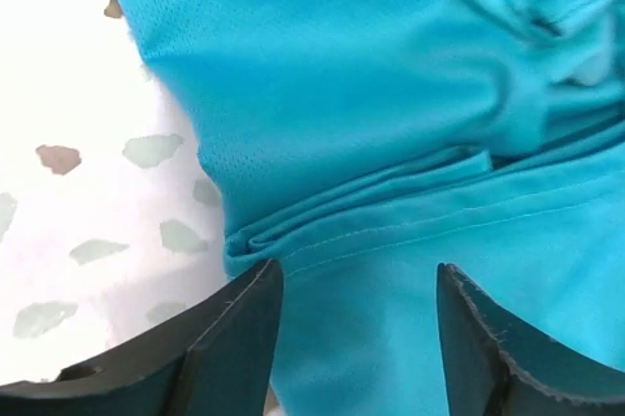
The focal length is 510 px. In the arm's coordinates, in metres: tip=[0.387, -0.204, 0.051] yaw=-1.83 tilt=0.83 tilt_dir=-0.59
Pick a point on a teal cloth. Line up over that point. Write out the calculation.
Teal cloth: at (472, 72)
Where the gripper would land: (335, 256)
Error right in the image ≈ 0.045 m
Error up in the image ≈ 0.064 m
Image right, in the arm's axes = (cos(yaw), sin(yaw)) = (cos(-1.83), sin(-1.83)) = (-0.256, -0.967)
Image up, in the arm's axes = (-sin(yaw), cos(yaw)) = (0.967, -0.256)
Move = error right · image right + error up · image up = 0.045 · (-0.256, -0.967) + 0.064 · (0.967, -0.256) = (0.050, -0.060) m
Goal = tip + move = (0.387, -0.204) + (0.050, -0.060) = (0.437, -0.264) m
Length of the move = √(0.050² + (-0.060)²) = 0.078 m
Lined up before the move (within 0.02 m)? 0.078 ≥ 0.02, so no
